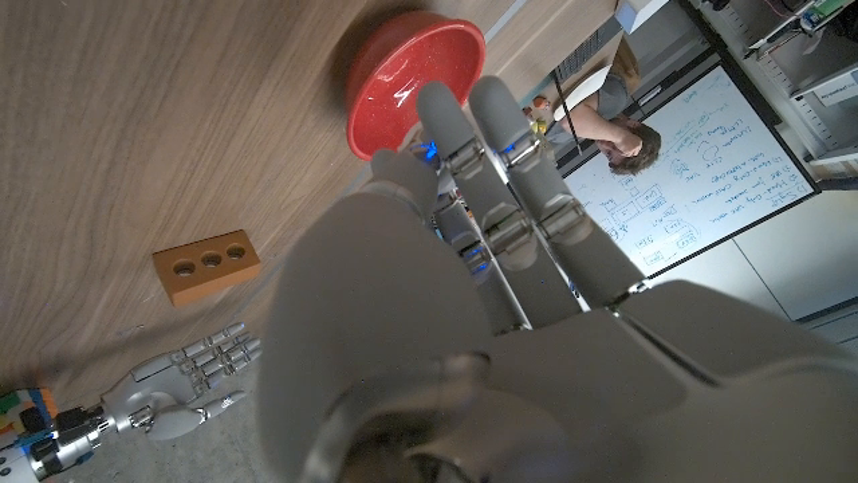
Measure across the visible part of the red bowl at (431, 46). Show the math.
Real span ≈ 13.3 cm
Edge pixels: (350, 113), (476, 27)
Span in pixels = √((476 - 350)² + (113 - 27)²) = 153 px
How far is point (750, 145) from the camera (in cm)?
157.0
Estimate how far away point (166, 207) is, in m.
0.299
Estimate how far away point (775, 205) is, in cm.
156.5
